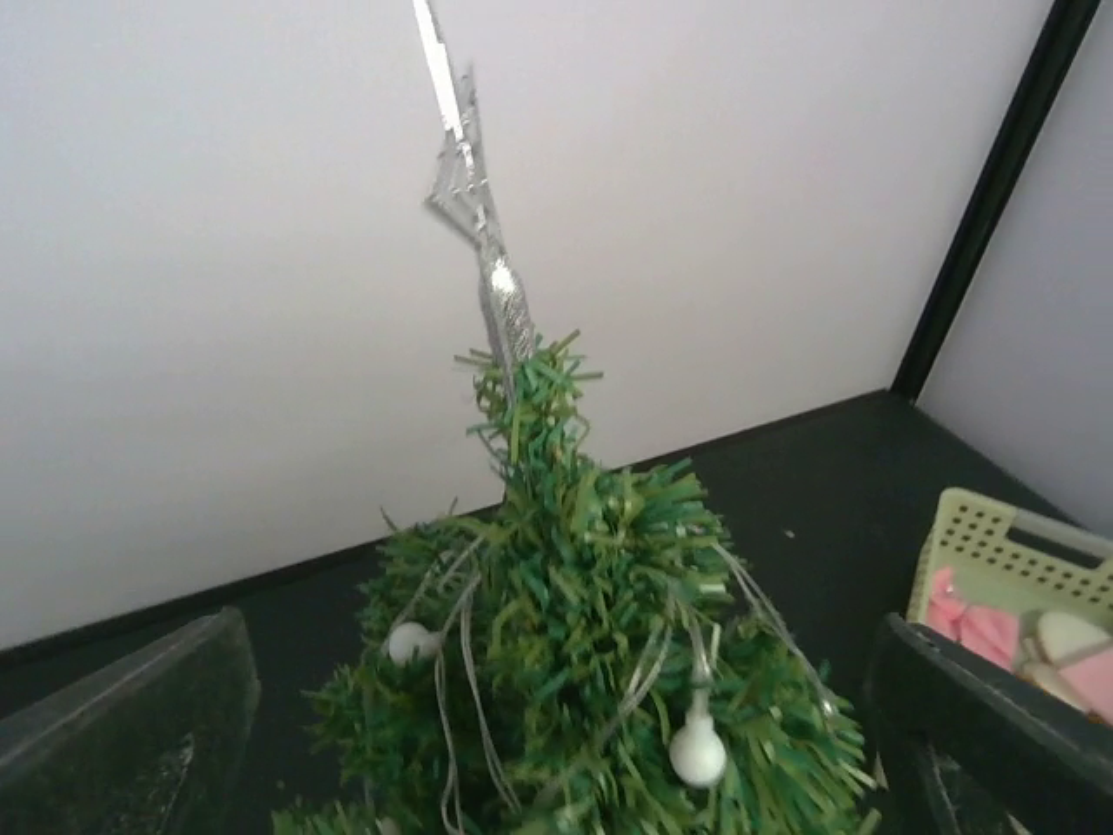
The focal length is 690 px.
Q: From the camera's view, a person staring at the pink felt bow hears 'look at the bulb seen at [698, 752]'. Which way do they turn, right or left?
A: Left.
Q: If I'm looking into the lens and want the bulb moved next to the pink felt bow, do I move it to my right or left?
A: Left.
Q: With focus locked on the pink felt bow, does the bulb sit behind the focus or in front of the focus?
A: In front of the focus.
